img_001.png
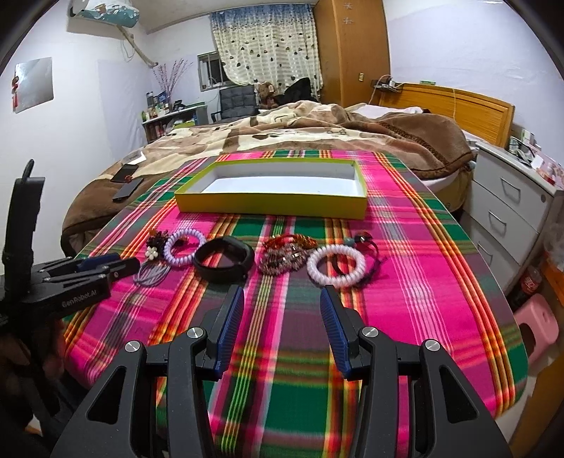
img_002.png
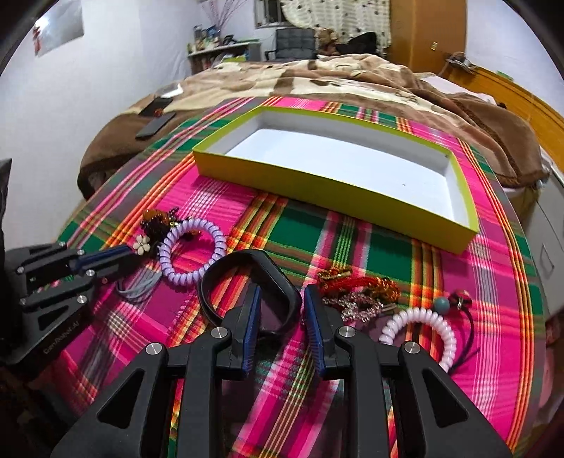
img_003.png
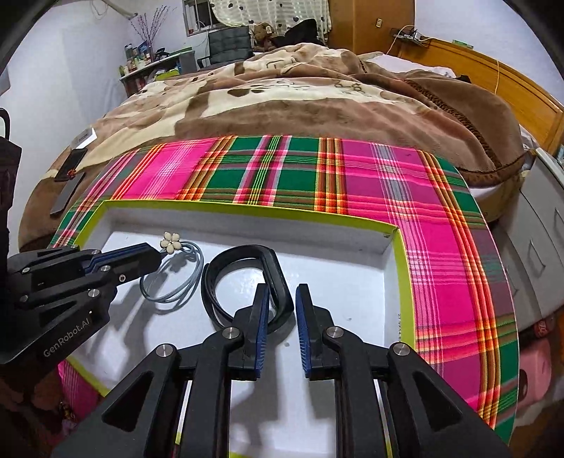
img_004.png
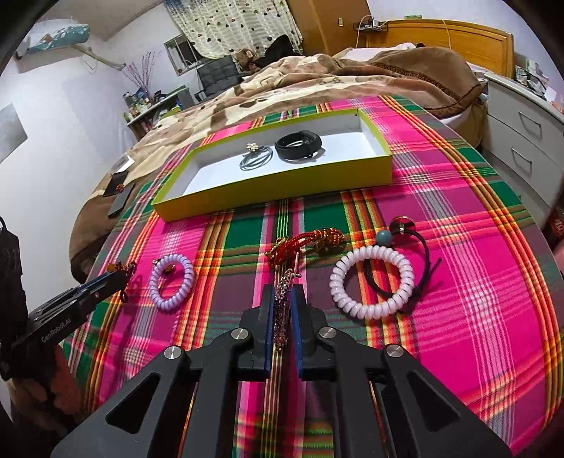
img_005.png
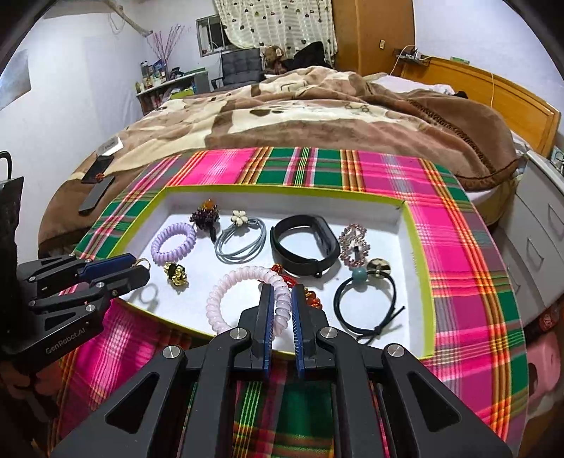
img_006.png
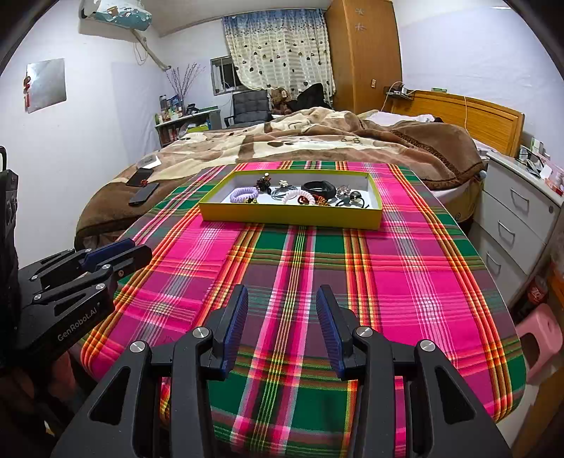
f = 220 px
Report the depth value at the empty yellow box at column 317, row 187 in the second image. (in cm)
16.8
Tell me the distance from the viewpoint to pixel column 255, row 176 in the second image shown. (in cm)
19.1
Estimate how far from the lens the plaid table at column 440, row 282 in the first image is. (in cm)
17.2
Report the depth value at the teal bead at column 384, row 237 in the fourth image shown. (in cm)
14.2
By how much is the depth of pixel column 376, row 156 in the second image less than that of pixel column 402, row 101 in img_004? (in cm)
9.1
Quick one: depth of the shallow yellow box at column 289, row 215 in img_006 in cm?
30.2
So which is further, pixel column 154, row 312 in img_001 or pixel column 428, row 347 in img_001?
pixel column 154, row 312 in img_001
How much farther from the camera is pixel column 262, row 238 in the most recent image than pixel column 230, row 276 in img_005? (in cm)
15.4
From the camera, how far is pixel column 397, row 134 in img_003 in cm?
37.0
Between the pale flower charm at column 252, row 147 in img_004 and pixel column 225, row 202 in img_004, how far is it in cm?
11.6
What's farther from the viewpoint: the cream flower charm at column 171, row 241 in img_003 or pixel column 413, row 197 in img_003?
pixel column 413, row 197 in img_003
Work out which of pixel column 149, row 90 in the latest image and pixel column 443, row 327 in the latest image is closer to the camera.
pixel column 443, row 327 in the latest image
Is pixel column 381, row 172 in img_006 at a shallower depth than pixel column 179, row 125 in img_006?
Yes.
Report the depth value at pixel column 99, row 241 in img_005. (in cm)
23.2
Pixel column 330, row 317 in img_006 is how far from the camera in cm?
8.9
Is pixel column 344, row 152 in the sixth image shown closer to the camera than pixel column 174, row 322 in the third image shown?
No.
